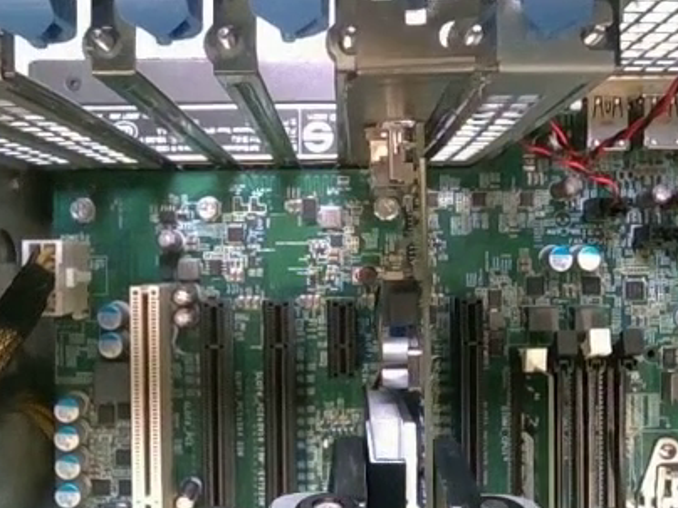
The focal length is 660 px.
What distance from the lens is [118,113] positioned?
143 millimetres

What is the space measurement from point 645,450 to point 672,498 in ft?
0.056

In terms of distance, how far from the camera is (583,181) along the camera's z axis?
8.54 inches

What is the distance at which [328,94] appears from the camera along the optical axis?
132 millimetres

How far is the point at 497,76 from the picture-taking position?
113mm

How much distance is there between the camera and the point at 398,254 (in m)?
0.219

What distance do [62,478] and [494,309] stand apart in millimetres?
149

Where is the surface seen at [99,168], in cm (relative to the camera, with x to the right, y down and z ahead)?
(-7.9, -2.8, 21.9)

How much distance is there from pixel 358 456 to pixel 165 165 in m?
0.122

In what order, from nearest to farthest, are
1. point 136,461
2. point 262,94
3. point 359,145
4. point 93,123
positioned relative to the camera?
point 262,94 → point 93,123 → point 359,145 → point 136,461

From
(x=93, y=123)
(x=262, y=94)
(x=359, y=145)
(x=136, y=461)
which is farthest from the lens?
(x=136, y=461)

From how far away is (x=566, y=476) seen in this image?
0.215 metres

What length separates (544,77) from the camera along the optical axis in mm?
113

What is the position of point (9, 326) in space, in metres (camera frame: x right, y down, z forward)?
(-0.078, 0.017, 0.155)

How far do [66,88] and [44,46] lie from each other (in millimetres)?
16

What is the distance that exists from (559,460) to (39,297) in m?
0.166

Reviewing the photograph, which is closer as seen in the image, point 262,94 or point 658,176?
point 262,94

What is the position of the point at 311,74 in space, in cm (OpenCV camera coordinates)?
(-0.5, -3.2, 11.7)

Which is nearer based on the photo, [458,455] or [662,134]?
[458,455]

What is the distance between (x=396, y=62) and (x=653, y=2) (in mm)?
58

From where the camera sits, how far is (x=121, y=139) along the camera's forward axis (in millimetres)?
173

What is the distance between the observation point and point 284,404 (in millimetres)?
215
